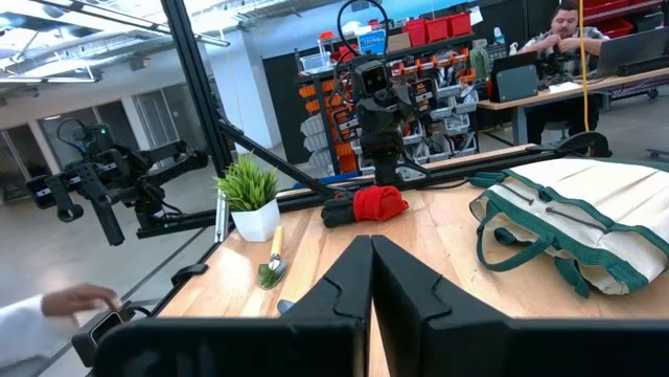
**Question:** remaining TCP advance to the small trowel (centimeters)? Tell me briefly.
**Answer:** Approximately 33.5 cm.

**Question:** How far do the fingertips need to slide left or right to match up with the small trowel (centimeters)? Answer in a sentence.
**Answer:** It's 10.5 cm left.

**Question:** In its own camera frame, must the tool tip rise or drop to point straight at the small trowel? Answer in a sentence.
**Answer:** It's down.

